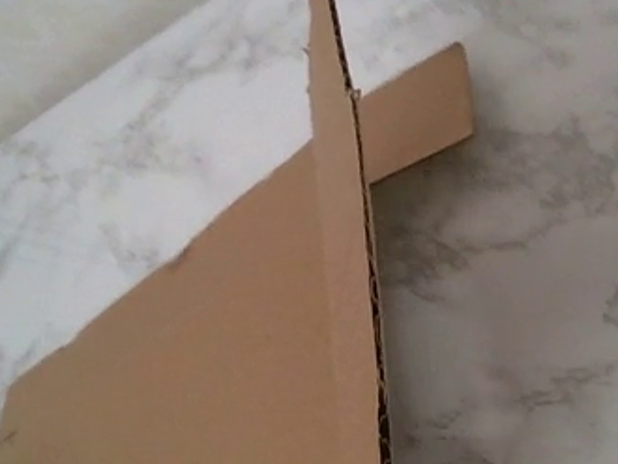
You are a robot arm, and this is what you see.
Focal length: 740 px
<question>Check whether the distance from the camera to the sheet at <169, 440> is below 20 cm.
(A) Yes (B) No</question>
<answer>(B) No</answer>
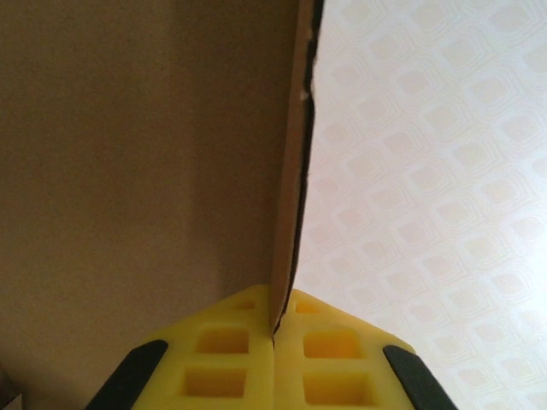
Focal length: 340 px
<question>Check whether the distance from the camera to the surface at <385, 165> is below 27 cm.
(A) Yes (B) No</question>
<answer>(B) No</answer>
